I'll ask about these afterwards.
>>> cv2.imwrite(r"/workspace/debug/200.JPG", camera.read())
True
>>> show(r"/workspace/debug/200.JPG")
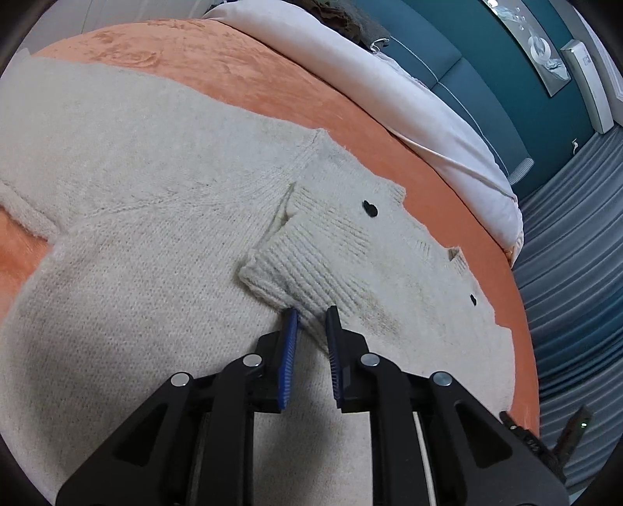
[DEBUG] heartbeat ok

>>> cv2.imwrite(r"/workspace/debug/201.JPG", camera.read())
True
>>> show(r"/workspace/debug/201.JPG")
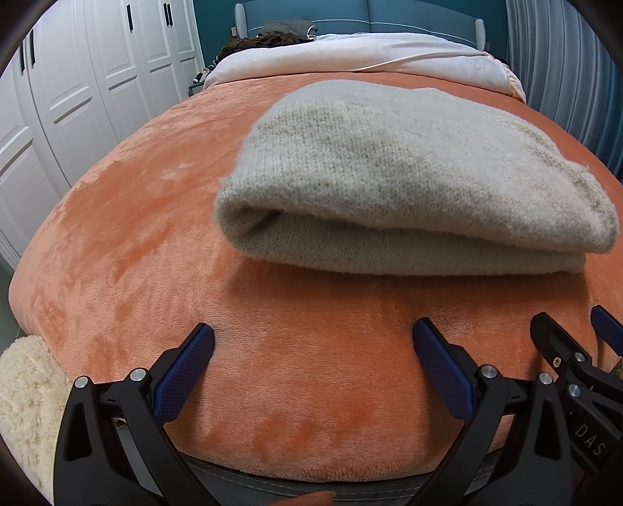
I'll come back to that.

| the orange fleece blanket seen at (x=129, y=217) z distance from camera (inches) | 6.8 |
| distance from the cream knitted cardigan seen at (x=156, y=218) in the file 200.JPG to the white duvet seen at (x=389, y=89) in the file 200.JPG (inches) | 24.5 |
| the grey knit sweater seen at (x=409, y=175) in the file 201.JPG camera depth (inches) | 3.1 |
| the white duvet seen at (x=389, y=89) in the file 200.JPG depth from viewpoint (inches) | 19.0 |
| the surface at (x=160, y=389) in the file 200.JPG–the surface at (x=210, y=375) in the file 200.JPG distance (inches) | 0.8 |
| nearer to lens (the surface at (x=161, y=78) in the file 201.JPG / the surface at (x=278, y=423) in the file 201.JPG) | surface at (x=278, y=423) in the file 201.JPG |
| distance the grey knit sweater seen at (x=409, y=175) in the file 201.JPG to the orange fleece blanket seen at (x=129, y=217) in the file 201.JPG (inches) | 8.8 |
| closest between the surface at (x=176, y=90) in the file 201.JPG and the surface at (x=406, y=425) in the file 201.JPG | surface at (x=406, y=425) in the file 201.JPG |
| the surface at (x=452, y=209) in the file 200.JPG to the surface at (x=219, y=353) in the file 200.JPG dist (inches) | 23.9 |
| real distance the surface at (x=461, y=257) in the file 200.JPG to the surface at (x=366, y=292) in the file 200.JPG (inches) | 9.9 |
